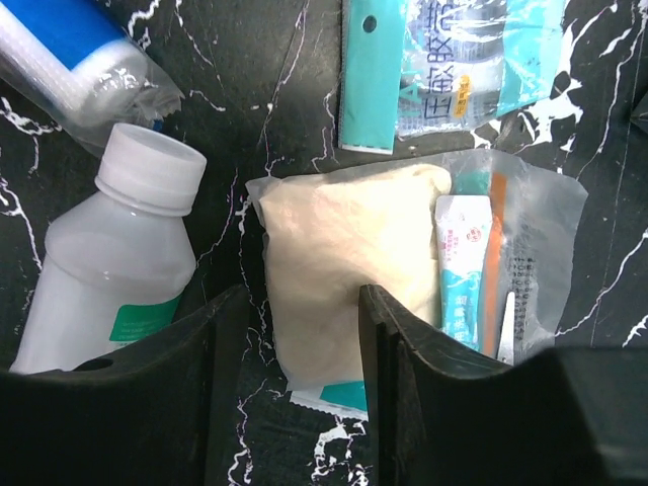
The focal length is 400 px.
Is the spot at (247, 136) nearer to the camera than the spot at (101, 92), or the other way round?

The spot at (101, 92).

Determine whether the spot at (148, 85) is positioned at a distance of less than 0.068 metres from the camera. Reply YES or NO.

NO.

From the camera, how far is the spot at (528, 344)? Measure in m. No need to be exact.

0.18 metres.

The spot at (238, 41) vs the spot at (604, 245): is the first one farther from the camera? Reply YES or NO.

NO.

